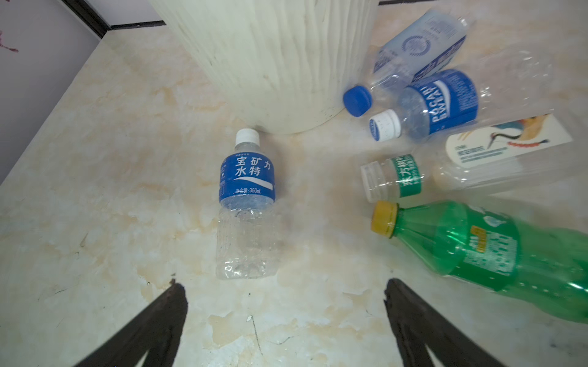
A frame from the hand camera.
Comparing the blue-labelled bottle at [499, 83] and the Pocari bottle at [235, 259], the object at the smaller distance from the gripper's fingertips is the Pocari bottle.
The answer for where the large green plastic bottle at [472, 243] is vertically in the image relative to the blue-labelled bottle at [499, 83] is down.
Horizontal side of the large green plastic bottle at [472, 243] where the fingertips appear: left
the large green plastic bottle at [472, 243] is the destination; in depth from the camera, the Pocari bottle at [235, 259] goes closer
